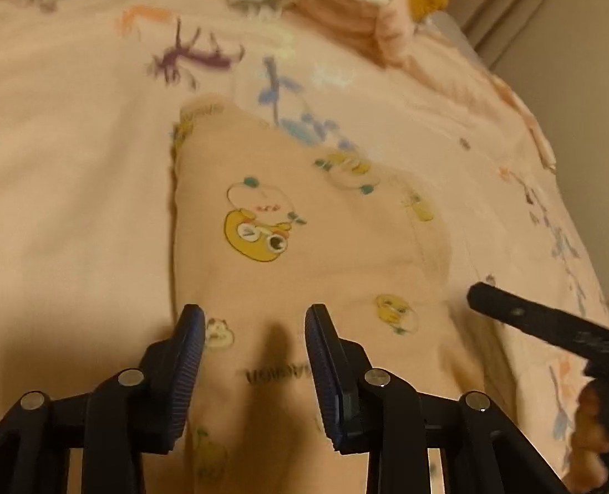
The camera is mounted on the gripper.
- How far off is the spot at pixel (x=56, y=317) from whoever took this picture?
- 11.2 cm
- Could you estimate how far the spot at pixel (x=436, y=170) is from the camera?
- 36.6 cm
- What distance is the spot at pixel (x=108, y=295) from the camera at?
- 13.0 cm
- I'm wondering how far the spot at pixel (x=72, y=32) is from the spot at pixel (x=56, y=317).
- 25.1 cm
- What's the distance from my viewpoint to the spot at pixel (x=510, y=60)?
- 122.1 cm
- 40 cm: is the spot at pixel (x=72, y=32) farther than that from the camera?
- no
